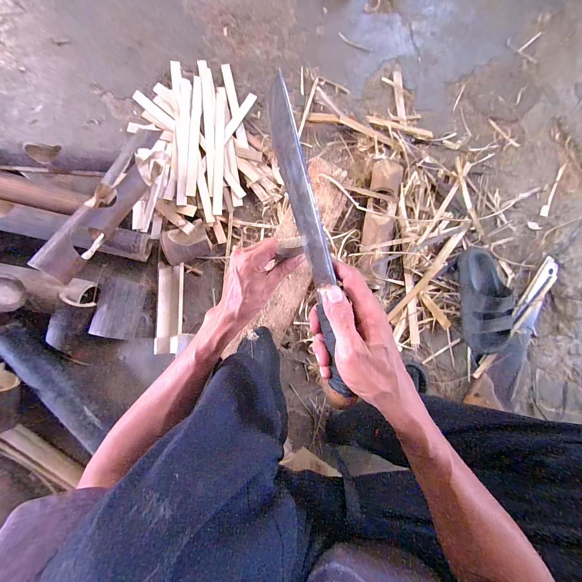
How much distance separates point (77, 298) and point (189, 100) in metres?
0.532

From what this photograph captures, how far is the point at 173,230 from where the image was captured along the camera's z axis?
2.095 ft

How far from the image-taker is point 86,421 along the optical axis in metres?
0.561

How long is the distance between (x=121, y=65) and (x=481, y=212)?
1.026 metres

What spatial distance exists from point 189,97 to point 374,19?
56.0 cm

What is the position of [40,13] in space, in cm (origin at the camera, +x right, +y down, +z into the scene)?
(-65.8, -72.9, 72.0)

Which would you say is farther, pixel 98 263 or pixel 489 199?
pixel 489 199

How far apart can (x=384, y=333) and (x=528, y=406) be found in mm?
661

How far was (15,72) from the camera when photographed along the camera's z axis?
0.701 metres

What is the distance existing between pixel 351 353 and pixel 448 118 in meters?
0.812

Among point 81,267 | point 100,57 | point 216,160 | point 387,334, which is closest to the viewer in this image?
point 387,334

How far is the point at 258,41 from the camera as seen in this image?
0.754m

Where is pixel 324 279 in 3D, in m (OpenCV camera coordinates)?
(0.033, -0.011, 0.266)

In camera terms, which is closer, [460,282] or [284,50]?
[460,282]

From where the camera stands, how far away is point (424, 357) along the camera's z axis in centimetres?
66.3

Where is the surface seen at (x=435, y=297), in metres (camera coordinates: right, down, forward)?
(0.352, 0.015, 0.668)

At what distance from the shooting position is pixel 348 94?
726 mm

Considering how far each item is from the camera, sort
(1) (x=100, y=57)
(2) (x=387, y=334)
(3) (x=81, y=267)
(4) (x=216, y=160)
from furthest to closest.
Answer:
(1) (x=100, y=57) → (4) (x=216, y=160) → (3) (x=81, y=267) → (2) (x=387, y=334)

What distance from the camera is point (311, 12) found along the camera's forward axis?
76.5 centimetres

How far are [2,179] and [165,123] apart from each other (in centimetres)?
36.0

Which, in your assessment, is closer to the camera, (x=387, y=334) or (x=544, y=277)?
(x=387, y=334)

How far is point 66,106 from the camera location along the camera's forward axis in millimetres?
695

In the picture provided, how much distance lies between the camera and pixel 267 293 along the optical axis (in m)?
0.353
